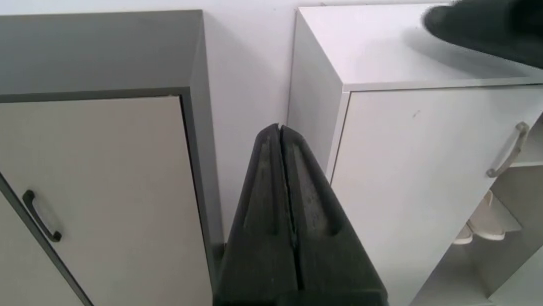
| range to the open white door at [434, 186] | 499 millimeters |
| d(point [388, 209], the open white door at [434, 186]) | 73 millimeters |
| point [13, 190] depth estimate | 419 millimeters |
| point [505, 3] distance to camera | 330 millimeters |
